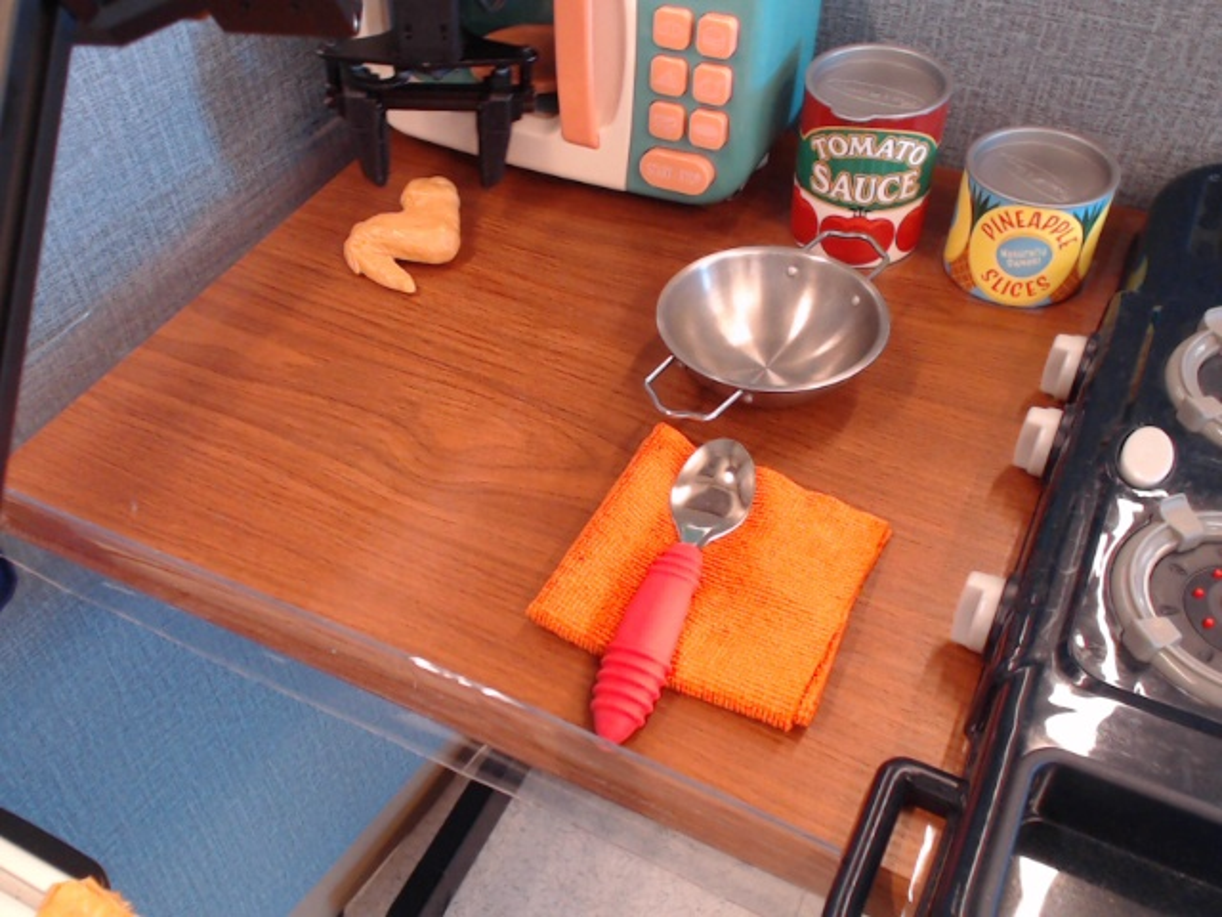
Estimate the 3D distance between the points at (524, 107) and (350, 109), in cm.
8.4
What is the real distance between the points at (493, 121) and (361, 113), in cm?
6.4
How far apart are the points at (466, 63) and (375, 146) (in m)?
0.063
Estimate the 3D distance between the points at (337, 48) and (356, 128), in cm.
3.8
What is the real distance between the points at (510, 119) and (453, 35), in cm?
4.7
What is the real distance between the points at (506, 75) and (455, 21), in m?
0.034
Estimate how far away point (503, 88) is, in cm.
56.3
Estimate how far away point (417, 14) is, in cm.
53.5
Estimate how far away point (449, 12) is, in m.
0.536
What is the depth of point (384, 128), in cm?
59.2
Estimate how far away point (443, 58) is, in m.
0.550
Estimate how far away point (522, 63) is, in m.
0.562
